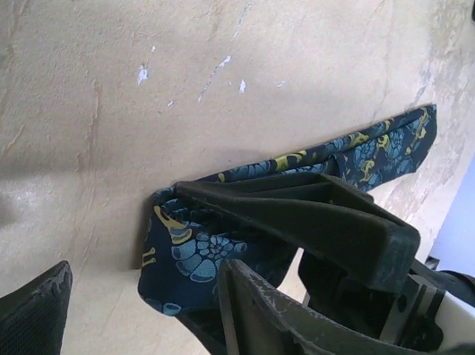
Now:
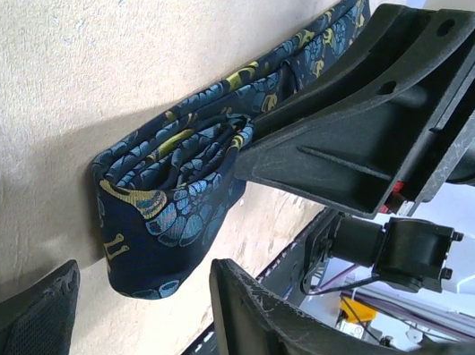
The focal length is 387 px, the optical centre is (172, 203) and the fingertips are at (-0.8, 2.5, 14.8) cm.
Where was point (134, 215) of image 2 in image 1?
[166, 237]
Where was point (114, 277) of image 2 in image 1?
[141, 282]
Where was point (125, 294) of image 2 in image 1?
[142, 298]
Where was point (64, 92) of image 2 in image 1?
[149, 145]
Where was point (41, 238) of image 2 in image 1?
[106, 239]
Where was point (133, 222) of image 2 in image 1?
[164, 242]
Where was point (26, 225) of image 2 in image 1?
[99, 228]
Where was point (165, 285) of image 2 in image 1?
[169, 304]
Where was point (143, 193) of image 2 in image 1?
[178, 224]
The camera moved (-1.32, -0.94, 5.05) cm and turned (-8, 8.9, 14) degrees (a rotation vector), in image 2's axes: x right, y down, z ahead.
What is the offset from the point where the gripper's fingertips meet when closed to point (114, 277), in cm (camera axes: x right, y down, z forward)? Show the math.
In image 1: (141, 282)
Lens distortion: small
Corrected for the turn = (141, 282) rotated by (8, -8.9, -14) degrees = (95, 241)
Shift in y = 241 - 277 = -36 px
Pixels from centre = 241 - 203 = 38 px
Depth = (focal length · move down - pixels from centre · move ahead) / shift = (387 · (-0.94) - 38 · 5.05) / (-36) = (-363.78 - 191.9) / (-36) = -555.68 / (-36) = 15.4 cm
Right of the camera = (x - centre x) · depth / focal length = (114 - 172) · 15.4 / 387 = -2.3 cm
Down from the camera = (y - centre y) · depth / focal length = (277 - 203) · 15.4 / 387 = 2.9 cm
From the fingertips = (right, down, depth) - fingertips = (-2.3, 2.9, 15.4) - (-0.8, 2.5, 14.8) = (-1.5, 0.4, 0.6) cm
Would closing now pinch that exact spot? yes
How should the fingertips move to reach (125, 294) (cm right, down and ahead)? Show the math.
In image 1: (142, 298)
Lens distortion: small
Corrected for the turn = (142, 298) rotated by (8, -8.9, -14) degrees = (100, 256)
Shift in y = 256 - 294 = -38 px
Pixels from centre = 256 - 203 = 53 px
Depth = (focal length · move down - pixels from centre · move ahead) / shift = (387 · (-0.94) - 53 · 5.05) / (-38) = (-363.78 - 267.65) / (-38) = -631.43 / (-38) = 16.6 cm
Right of the camera = (x - centre x) · depth / focal length = (125 - 172) · 16.6 / 387 = -2.0 cm
Down from the camera = (y - centre y) · depth / focal length = (294 - 203) · 16.6 / 387 = 3.9 cm
From the fingertips = (right, down, depth) - fingertips = (-2.0, 3.9, 16.6) - (-0.8, 2.5, 14.8) = (-1.2, 1.4, 1.8) cm
Would closing now pinch that exact spot? no
